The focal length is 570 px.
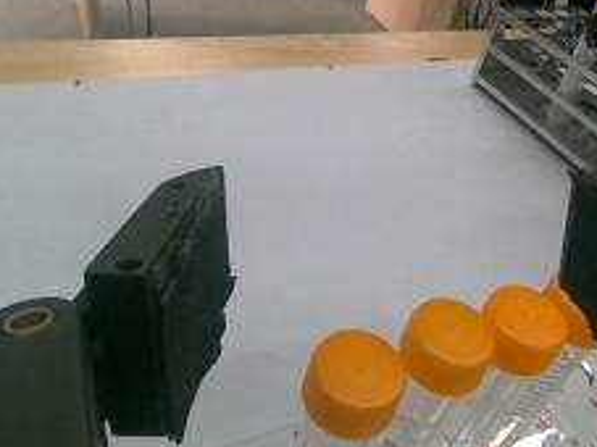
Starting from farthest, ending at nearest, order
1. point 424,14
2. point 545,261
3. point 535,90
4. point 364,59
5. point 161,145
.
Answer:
point 424,14 → point 364,59 → point 535,90 → point 161,145 → point 545,261

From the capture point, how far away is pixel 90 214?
0.31m

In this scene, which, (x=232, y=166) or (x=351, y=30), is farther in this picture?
(x=351, y=30)

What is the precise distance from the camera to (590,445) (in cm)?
25.2

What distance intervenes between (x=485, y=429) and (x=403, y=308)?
0.434 feet

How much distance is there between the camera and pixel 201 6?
7.149 feet

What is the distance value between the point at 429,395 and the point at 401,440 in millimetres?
24

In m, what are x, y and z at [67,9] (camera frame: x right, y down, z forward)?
(-0.805, -0.750, 2.017)

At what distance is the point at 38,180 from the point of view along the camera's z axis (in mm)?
327

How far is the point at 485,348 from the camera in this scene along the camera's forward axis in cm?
12.9

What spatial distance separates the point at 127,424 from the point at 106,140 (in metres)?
0.31

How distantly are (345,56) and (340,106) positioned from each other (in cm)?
13.1

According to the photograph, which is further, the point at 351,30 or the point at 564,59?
the point at 351,30

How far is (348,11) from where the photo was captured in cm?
239.1

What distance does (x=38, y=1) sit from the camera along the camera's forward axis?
2.03 m

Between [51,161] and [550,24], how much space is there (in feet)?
1.26

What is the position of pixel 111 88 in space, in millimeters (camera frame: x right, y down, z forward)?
(-130, -95, 407)

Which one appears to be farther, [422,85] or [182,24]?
[182,24]

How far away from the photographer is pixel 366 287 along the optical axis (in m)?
0.30

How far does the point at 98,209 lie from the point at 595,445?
27.3 cm

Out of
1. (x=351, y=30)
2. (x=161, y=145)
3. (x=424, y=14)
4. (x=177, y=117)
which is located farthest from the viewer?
(x=351, y=30)

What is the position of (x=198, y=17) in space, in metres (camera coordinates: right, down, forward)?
(-0.366, -0.764, 2.107)

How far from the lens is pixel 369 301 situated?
298mm
